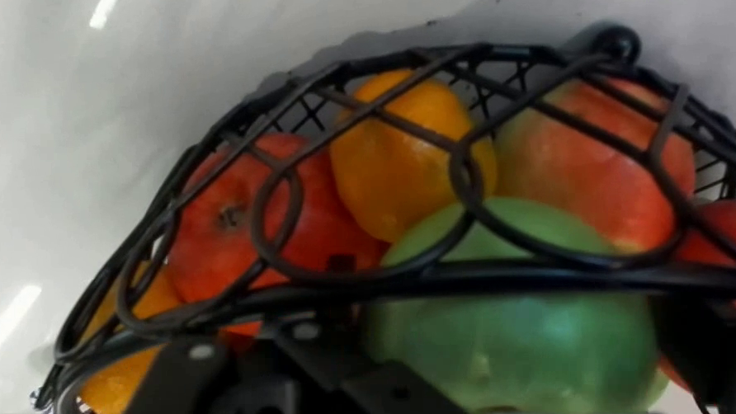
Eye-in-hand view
### How far is the rack near (467, 279) from me, looking through this camera?
About 117 mm from the camera.

### How far is the green apple near (516, 352) from me, looking through this camera?
About 121 mm from the camera.

### How far is the point at (372, 313) from me, looking through this camera?
About 138 mm from the camera.

### How far is the point at (532, 39) from me, looking through this camera?
About 209 mm from the camera.

### How far is the point at (33, 308) from me, looking through this camera?
About 410 mm from the camera.

### How far is the point at (521, 72) from me, looking through this camera?
About 205 mm from the camera.

### What's the z-distance of the point at (533, 268) from the camera?
I'd estimate 116 mm.

